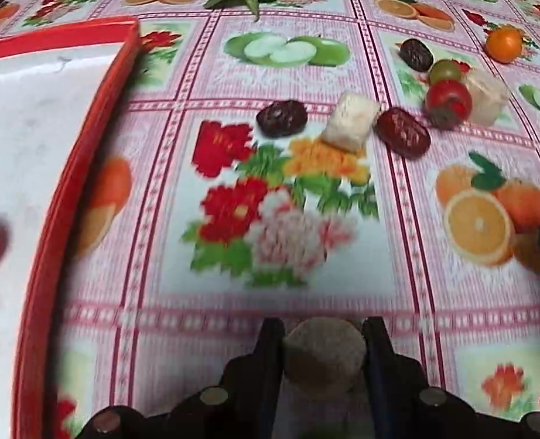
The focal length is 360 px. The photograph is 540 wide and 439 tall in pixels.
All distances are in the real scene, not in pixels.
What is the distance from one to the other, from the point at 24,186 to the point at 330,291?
166mm

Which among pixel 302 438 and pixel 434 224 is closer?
pixel 302 438

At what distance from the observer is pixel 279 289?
14.1 centimetres

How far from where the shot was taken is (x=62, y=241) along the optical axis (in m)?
0.132

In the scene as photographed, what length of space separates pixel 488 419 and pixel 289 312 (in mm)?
85

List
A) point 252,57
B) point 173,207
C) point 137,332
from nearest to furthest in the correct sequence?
point 137,332
point 173,207
point 252,57

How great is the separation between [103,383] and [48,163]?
4.73 inches

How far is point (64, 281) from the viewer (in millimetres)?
139

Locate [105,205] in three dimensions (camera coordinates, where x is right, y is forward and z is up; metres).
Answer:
(-0.079, 0.160, 0.007)

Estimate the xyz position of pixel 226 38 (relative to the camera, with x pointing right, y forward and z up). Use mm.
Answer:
(-35, 238, 131)

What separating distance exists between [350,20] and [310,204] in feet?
0.637

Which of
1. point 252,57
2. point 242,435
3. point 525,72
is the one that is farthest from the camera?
point 525,72

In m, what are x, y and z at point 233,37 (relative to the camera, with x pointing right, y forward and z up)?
(-0.030, 0.238, 0.132)

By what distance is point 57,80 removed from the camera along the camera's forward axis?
0.210 metres

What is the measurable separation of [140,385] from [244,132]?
0.131 m

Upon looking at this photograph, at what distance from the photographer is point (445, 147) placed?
0.190m

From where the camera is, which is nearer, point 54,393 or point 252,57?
point 54,393

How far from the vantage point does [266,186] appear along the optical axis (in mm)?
168

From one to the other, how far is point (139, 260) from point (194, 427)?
0.300ft

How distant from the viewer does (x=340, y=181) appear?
6.75 inches

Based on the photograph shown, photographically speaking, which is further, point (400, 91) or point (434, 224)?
point (400, 91)

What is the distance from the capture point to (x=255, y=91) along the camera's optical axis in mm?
204

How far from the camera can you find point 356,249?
15.2cm
